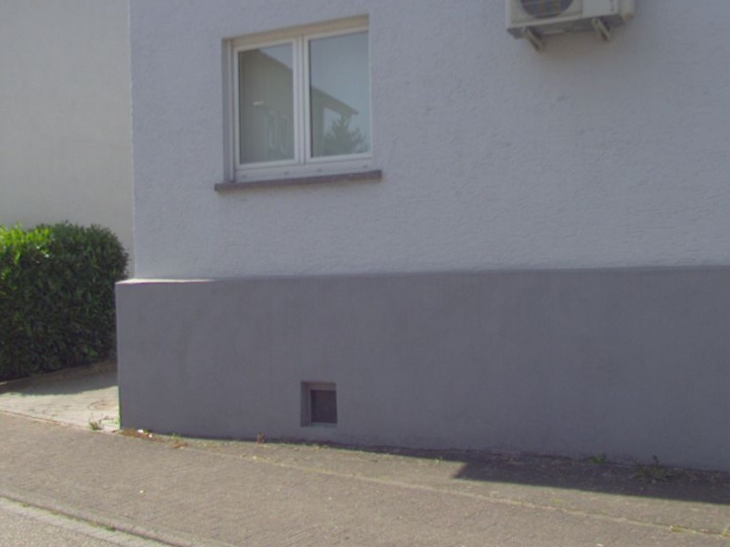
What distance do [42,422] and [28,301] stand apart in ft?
9.73

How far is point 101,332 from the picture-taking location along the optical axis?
43.2 ft

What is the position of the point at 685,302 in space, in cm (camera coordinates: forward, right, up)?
(655, 222, -20)

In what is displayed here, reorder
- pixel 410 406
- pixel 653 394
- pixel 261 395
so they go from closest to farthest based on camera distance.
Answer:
1. pixel 653 394
2. pixel 410 406
3. pixel 261 395

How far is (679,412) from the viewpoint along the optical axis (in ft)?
21.5

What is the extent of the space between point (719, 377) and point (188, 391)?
14.6ft

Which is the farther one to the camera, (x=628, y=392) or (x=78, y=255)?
(x=78, y=255)

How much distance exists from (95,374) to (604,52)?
880cm

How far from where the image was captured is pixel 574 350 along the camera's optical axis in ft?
22.4

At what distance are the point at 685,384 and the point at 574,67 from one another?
238 cm

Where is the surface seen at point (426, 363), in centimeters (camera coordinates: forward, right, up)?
(734, 47, -69)

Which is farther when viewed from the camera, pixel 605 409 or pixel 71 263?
pixel 71 263

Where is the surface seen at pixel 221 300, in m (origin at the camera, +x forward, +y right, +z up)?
(8.16, -1.29, -0.24)

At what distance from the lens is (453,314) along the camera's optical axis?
7254 mm

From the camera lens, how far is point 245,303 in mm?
8034

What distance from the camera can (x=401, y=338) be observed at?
292 inches

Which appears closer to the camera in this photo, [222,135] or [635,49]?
[635,49]

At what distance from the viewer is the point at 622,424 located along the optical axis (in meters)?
6.69

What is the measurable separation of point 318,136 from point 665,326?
11.3 ft

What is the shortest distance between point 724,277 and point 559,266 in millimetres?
1157

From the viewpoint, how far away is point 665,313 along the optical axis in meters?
6.60

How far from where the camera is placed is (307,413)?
25.9 feet

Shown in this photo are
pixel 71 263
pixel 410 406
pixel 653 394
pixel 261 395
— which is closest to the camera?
pixel 653 394
